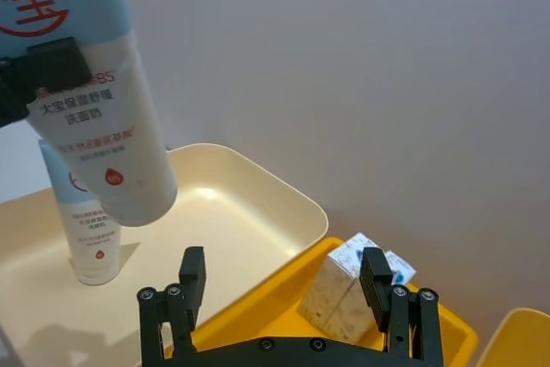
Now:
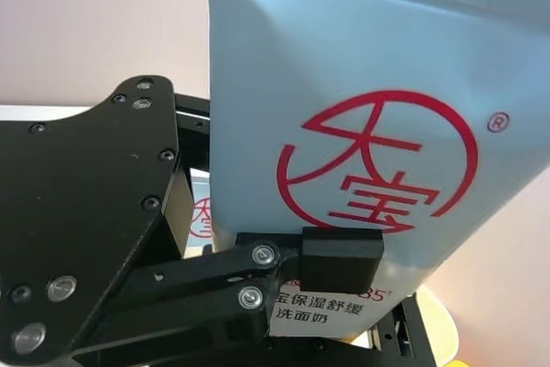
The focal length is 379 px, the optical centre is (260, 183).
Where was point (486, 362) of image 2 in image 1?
[353, 233]
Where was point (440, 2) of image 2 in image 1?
out of view
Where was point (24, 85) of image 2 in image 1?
out of view
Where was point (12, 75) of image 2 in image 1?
out of view
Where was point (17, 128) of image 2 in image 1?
out of view
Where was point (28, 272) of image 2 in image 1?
out of view
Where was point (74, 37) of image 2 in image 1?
out of view
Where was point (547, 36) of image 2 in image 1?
out of view
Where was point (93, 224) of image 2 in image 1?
out of view
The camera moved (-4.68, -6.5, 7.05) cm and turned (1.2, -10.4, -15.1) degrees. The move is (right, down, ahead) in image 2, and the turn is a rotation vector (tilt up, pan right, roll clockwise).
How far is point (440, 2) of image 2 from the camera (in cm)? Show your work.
Match in image 1: out of view, so can't triangulate
Depth by eye ~ 5.6 cm
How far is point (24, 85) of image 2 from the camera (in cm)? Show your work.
Match in image 1: out of view, so can't triangulate
Depth by eye ~ 53.0 cm
